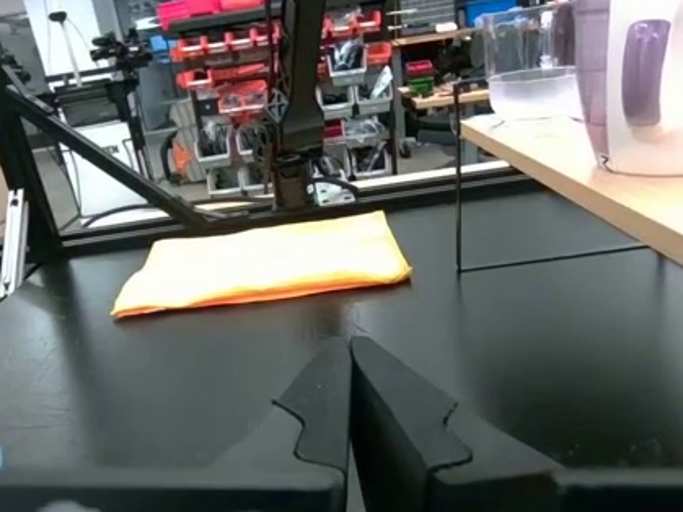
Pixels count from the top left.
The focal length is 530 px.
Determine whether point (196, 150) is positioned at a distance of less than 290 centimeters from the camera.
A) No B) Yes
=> B
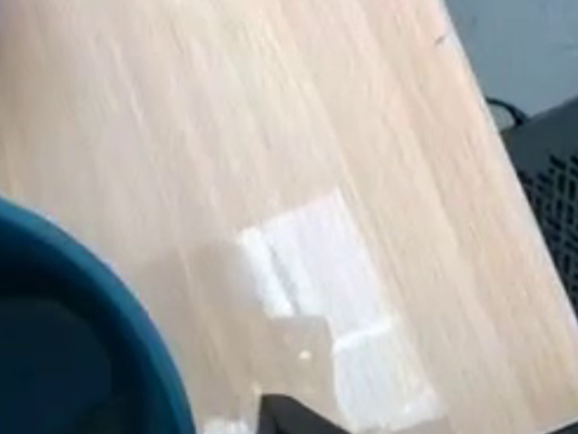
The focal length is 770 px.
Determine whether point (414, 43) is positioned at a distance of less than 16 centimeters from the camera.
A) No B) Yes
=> A
